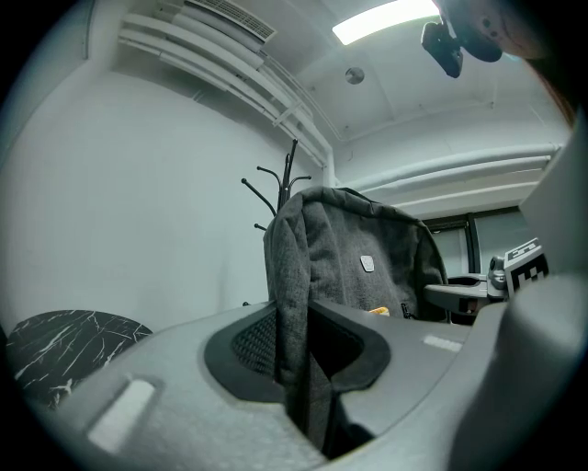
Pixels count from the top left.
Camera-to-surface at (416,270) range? 0.17 m
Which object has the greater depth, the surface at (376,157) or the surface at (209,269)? the surface at (376,157)
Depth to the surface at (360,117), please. 1.57 m
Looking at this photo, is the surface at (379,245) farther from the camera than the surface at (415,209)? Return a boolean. false
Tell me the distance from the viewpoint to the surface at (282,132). 1.72 m
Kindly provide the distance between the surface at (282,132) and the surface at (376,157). 1.33 m
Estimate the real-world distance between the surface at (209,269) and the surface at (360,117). 2.65 m
